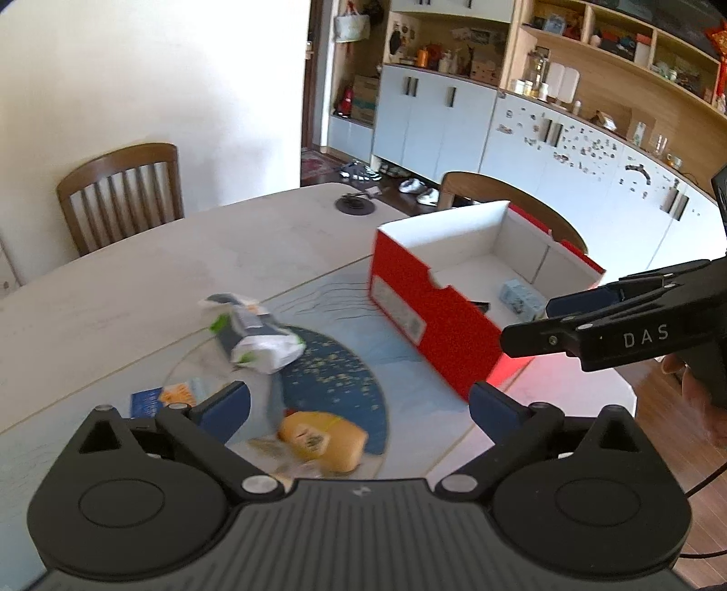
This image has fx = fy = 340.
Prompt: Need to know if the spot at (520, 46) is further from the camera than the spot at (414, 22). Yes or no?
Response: no

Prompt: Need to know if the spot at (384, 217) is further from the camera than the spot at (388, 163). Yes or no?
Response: no

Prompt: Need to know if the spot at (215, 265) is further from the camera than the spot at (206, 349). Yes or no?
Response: yes

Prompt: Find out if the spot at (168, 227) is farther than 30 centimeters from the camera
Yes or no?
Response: yes

